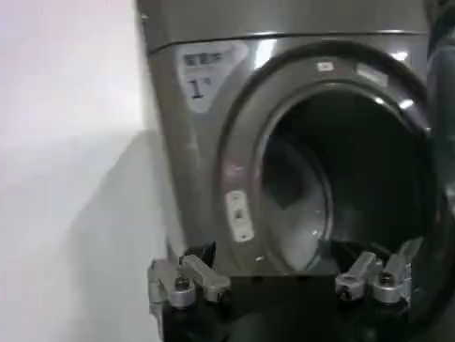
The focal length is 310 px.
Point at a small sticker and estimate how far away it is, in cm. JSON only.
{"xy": [237, 210], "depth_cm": 50.4}
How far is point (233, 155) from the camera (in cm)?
51.6
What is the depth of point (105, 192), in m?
1.19
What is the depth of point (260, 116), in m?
0.53
